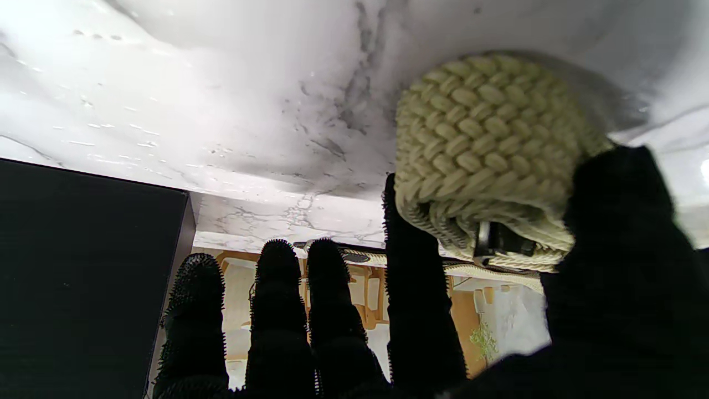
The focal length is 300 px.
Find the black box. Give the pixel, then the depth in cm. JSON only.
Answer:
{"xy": [83, 266], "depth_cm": 15.7}

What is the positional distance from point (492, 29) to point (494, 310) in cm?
122.4

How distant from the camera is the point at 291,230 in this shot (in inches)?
11.33

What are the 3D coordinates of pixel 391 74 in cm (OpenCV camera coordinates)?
(1.2, -3.3, 7.8)

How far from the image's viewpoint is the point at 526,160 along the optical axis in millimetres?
59

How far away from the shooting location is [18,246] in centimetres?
14.7

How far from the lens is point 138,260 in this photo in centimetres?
16.8

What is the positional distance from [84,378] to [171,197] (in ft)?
0.331

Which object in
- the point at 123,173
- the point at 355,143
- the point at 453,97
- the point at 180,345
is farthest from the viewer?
the point at 123,173

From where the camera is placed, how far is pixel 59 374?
144 mm

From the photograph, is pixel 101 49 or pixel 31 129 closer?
pixel 101 49

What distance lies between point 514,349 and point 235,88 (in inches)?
51.26

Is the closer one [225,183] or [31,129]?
[31,129]

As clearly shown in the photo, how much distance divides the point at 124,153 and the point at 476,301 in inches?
44.40

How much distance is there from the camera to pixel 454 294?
98.5cm

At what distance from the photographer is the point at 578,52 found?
6.6 centimetres

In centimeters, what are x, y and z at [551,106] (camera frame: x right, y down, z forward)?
(4.2, -2.0, 6.1)

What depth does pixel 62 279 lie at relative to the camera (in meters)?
0.152
